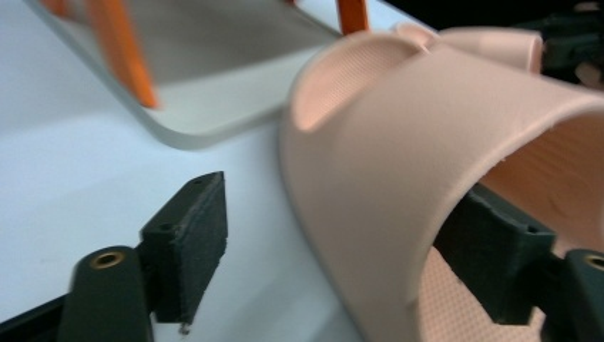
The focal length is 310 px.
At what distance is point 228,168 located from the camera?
0.549 ft

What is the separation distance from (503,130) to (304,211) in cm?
8.5

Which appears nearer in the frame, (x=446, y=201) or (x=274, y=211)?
(x=446, y=201)

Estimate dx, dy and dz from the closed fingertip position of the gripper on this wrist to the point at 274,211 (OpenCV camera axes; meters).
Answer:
(-0.024, 0.013, 0.042)

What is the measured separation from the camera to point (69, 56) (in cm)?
19.5

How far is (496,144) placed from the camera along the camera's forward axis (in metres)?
0.073

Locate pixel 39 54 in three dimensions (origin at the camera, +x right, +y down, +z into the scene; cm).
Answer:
(-16.1, -7.1, 18.8)

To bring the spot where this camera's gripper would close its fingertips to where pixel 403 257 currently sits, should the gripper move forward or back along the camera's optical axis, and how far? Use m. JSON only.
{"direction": "back", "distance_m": 0.035}

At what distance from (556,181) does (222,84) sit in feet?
0.606

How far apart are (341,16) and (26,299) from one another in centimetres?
33.2

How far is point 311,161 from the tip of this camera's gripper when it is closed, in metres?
0.013

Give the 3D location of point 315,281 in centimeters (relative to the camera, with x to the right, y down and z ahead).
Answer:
(0.6, 4.8, 13.6)

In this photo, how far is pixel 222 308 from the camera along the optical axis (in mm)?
118

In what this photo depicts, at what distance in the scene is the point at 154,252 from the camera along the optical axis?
0.200 feet

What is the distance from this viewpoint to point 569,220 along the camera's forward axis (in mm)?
119

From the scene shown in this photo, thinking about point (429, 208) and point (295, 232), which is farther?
point (295, 232)

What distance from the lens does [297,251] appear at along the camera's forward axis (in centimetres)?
14.4

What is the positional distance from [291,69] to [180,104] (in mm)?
103

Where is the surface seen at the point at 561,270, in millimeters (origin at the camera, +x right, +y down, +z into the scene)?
(52, 20, 62)

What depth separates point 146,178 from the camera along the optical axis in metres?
0.148

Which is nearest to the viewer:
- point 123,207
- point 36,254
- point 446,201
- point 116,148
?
point 446,201

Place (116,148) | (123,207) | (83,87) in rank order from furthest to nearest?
1. (83,87)
2. (116,148)
3. (123,207)

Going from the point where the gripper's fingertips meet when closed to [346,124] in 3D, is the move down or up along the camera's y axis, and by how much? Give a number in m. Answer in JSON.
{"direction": "up", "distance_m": 0.023}

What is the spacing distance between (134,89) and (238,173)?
0.069 m

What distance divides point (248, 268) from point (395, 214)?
7.6 centimetres

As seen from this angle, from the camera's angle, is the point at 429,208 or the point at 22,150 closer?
the point at 429,208

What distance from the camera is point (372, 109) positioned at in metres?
0.099
